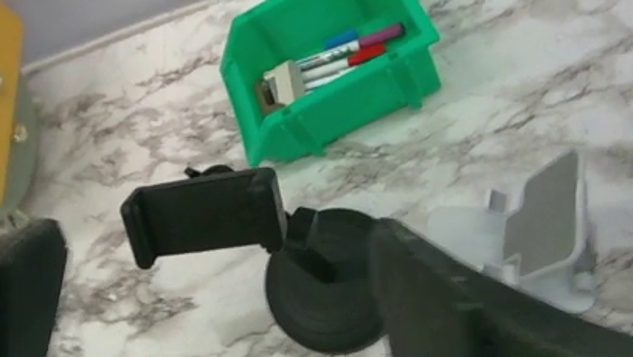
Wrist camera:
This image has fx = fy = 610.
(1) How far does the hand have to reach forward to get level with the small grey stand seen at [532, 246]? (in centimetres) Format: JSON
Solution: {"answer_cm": 10.3}
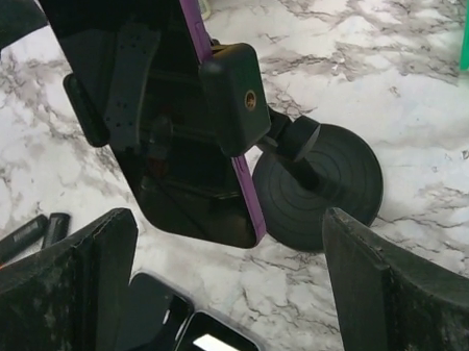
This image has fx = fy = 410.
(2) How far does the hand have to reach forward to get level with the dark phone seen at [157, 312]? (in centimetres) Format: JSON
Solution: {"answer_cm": 5.3}
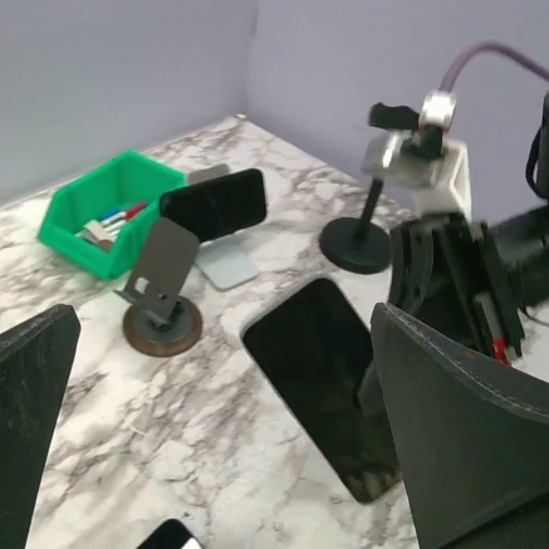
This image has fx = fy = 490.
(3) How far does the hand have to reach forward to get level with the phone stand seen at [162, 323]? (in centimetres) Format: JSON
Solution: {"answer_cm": 19.3}
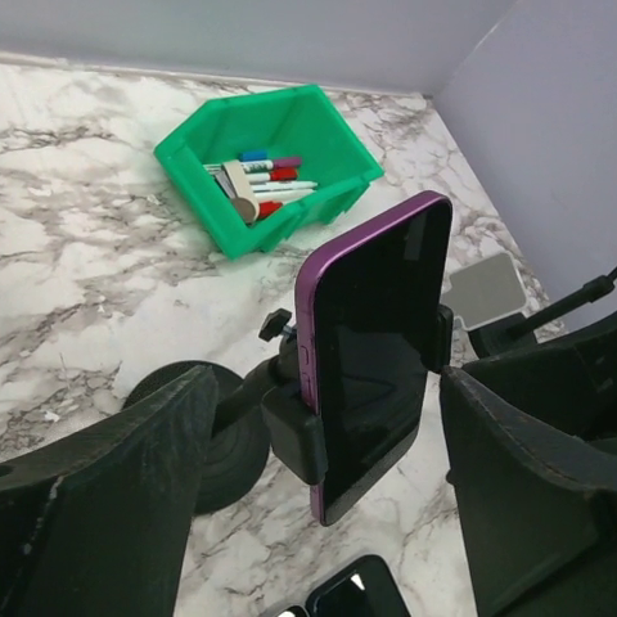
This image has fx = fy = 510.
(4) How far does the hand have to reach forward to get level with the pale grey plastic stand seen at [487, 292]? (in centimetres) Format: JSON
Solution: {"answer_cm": 25.1}
